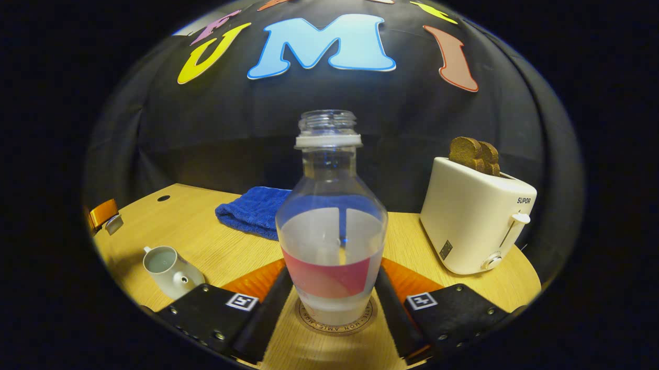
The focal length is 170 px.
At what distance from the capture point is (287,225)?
8.1 centimetres

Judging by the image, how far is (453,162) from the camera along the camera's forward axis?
0.215m

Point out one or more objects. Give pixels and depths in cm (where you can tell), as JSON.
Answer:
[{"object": "open teapot", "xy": [168, 265]}, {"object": "coaster", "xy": [335, 324]}, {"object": "water bottle", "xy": [331, 241]}, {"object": "worktop", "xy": [215, 247], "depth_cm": 21.3}]

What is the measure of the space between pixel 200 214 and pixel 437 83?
0.673m

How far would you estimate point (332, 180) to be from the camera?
86mm

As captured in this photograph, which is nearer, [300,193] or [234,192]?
[300,193]

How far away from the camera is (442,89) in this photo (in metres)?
0.262

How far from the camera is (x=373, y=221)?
0.270ft

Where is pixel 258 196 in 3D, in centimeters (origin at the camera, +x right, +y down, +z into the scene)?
(-16.6, 2.9, 36.5)

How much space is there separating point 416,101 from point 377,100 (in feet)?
0.303

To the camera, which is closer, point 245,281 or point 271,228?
point 245,281

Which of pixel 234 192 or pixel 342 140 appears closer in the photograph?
pixel 342 140

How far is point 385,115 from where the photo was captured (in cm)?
30.7

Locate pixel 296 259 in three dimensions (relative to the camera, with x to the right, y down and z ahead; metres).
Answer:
(-0.018, 0.046, 0.081)

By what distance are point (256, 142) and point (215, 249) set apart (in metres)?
0.283

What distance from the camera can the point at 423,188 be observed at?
353mm

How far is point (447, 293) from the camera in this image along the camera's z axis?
0.056 meters

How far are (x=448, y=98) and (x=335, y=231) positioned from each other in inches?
16.79
